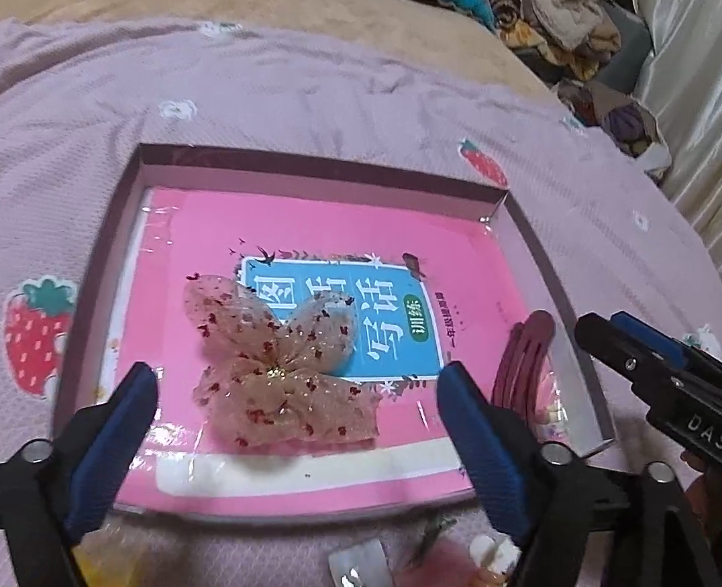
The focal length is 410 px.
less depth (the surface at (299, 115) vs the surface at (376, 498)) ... the surface at (376, 498)
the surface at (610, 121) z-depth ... 126.8 cm
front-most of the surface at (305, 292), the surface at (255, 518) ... the surface at (255, 518)
